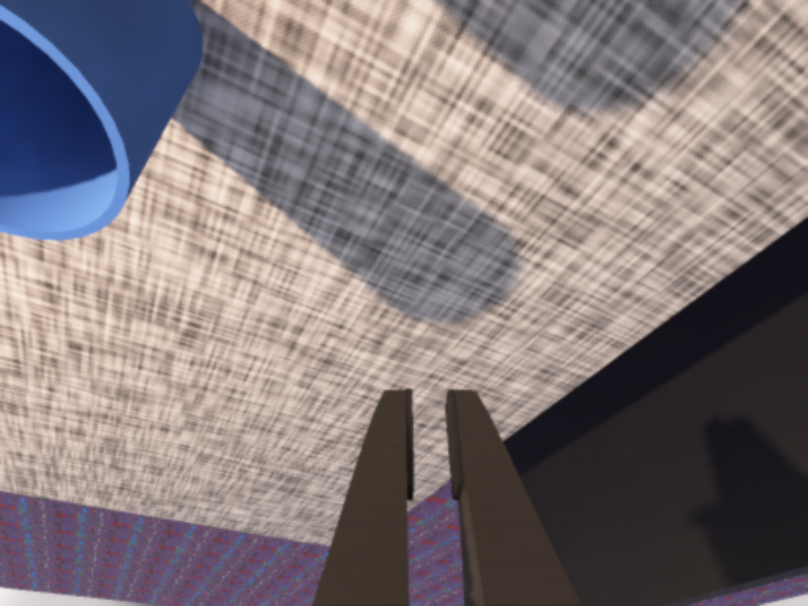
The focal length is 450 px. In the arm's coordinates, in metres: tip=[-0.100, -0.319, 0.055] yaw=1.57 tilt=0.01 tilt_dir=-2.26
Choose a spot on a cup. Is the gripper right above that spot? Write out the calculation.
Cup: at (59, 123)
Going straight down, the gripper lands at: (418, 175)
Offset right in the image ≈ -0.130 m
Offset up in the image ≈ 0.044 m
Image right, in the arm's axes = (cos(yaw), sin(yaw)) = (cos(1.57), sin(1.57)) = (0.001, 1.000)
Image up, in the arm's axes = (-sin(yaw), cos(yaw)) = (-1.000, 0.001)
Move = offset right × image right + offset up × image up = -0.130 × (0.001, 1.000) + 0.044 × (-1.000, 0.001) = (-0.044, -0.130) m
Target = tip + move = (-0.100, -0.319) + (-0.044, -0.130) = (-0.144, -0.449) m
Length of the move = √((-0.044)² + (-0.130)²) = 0.137 m
Lined up (within 0.02 m)? 0.137 ≥ 0.02, so no
